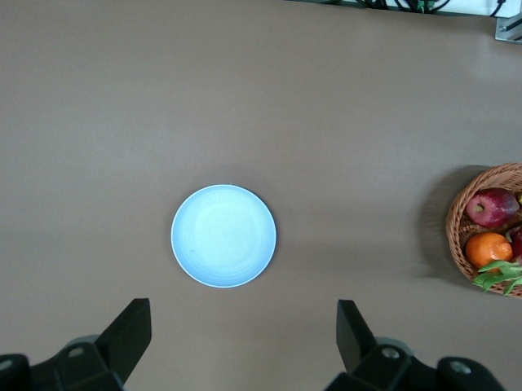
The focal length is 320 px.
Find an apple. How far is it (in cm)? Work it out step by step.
Pixel: (492, 207)
Edges: (477, 191), (506, 221)
Apparent span = √((506 - 477)² + (221 - 191)²) = 42 px
Actual span ≈ 7.1 cm
Distance = focal length · actual span / apparent span = 320 · 7.1 / 42 = 54.1 cm
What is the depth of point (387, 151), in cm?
62.6
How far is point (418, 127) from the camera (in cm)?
62.5
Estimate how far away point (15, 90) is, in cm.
59.3
